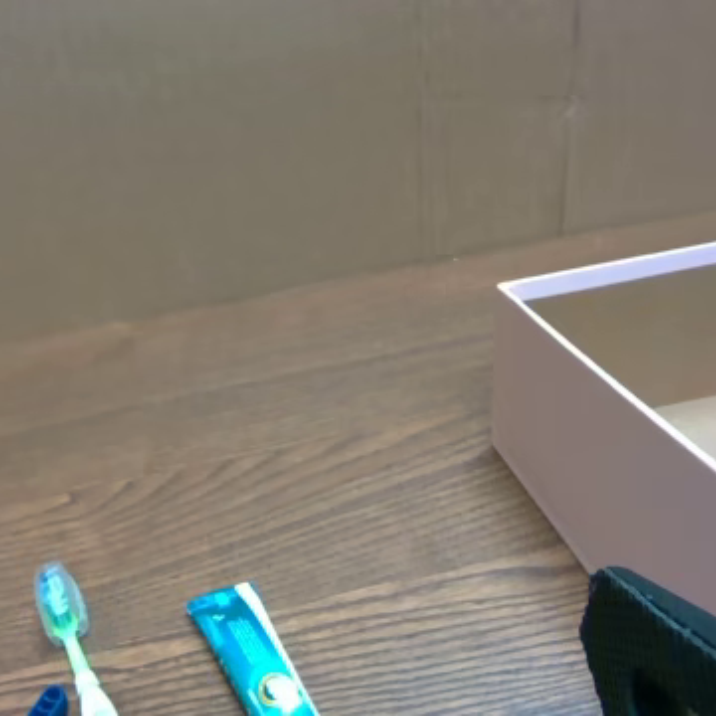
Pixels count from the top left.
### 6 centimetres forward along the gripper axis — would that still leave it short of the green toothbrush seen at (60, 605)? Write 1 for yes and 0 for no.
1

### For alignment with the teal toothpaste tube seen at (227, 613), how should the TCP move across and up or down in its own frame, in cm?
2.0 centimetres left, then 15.7 centimetres down

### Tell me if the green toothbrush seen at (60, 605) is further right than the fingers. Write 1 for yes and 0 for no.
0

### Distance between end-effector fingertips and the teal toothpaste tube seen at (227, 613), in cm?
roughly 21.1 centimetres

